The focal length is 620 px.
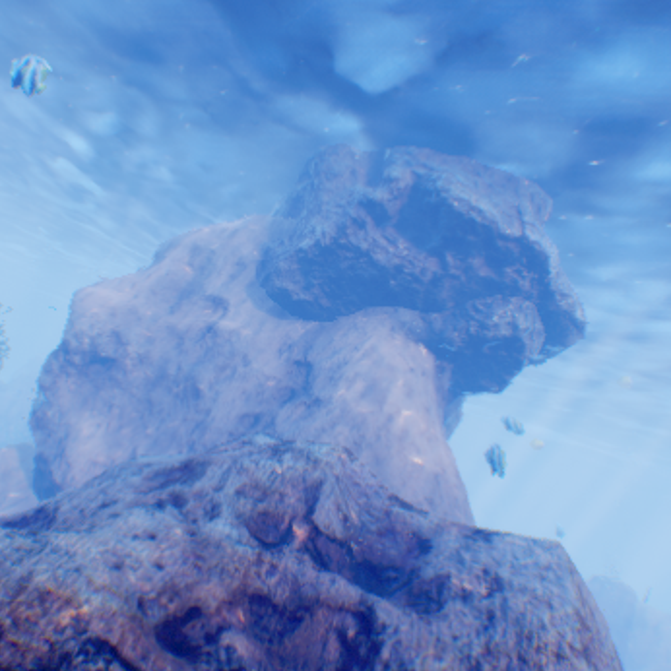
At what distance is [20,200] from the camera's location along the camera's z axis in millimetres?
32830

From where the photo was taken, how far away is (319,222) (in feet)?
46.4

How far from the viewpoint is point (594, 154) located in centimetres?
1282

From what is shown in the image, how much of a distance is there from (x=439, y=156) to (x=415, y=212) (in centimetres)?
183

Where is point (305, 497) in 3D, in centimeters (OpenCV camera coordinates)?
(-34, 169, 666)

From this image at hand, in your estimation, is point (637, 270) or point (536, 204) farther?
point (637, 270)

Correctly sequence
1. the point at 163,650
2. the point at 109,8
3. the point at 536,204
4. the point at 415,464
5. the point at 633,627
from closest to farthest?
the point at 163,650 → the point at 415,464 → the point at 109,8 → the point at 536,204 → the point at 633,627

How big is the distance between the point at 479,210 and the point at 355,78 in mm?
3707

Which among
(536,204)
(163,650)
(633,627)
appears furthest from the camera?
(633,627)

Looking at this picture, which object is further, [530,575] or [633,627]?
[633,627]

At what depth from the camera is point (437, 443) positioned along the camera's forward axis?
40.5ft

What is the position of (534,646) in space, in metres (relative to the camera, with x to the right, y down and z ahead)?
(1.53, 2.41, 5.10)

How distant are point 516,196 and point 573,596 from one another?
9979 mm

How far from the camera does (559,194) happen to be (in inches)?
587

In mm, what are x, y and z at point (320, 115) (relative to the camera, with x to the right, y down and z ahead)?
(-378, -5223, 14375)

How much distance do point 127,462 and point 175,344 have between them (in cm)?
549

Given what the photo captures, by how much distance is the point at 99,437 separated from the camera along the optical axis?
13024mm

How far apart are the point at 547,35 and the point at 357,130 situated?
5.53m

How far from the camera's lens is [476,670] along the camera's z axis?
4856 mm

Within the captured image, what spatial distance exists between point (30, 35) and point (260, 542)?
14.5m

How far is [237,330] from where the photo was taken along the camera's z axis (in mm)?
14003

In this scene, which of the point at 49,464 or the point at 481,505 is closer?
the point at 49,464

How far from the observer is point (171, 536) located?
18.2ft
